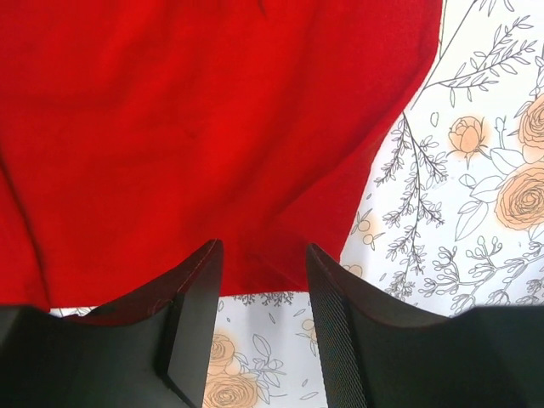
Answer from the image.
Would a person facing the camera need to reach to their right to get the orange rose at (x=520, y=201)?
no

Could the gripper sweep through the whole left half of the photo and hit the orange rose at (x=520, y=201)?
no

